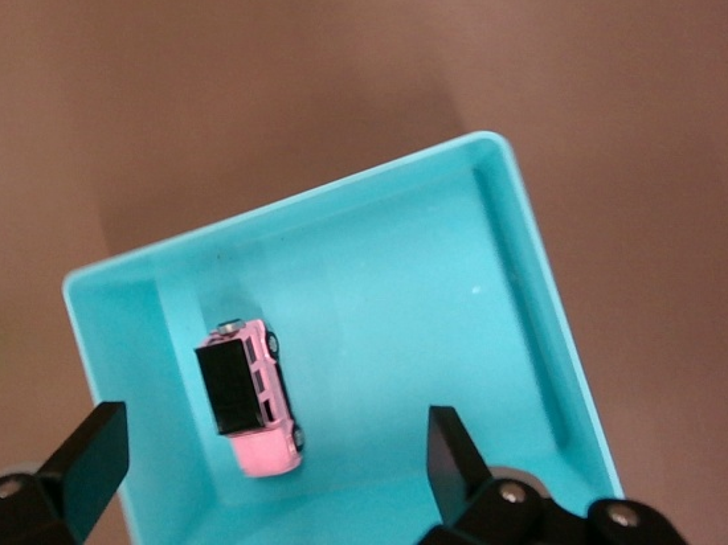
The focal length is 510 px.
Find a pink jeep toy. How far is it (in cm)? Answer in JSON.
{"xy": [237, 356], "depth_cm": 38.4}
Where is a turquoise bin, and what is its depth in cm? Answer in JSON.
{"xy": [399, 279], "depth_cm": 40.1}
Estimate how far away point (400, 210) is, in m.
0.399
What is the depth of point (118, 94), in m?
0.464
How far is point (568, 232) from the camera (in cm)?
36.8
